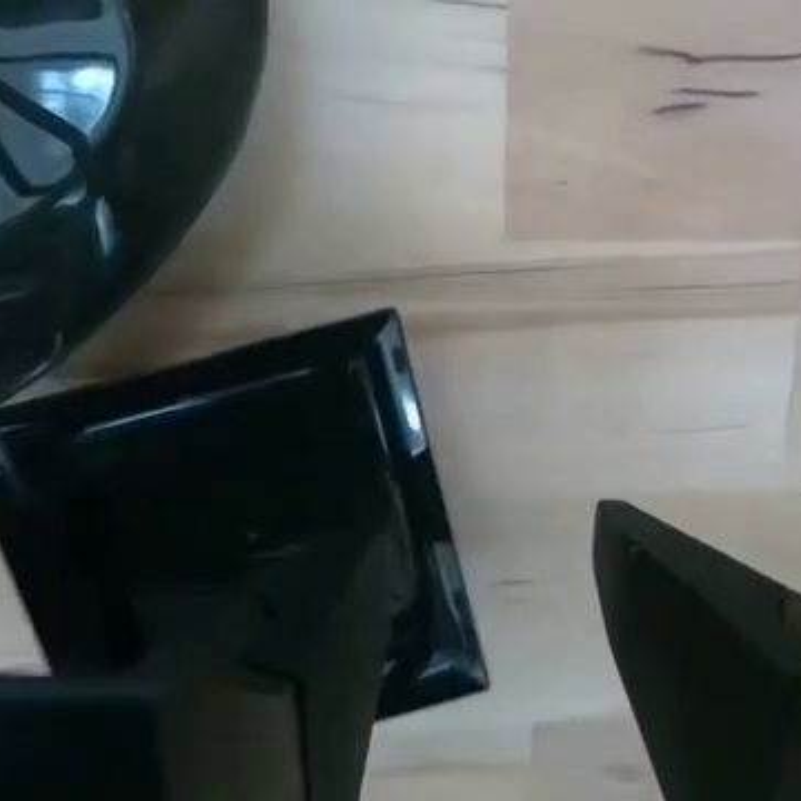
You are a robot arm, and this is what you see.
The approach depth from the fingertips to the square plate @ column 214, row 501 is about 0.5 cm.
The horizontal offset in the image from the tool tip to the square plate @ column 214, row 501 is 4.4 cm to the left.
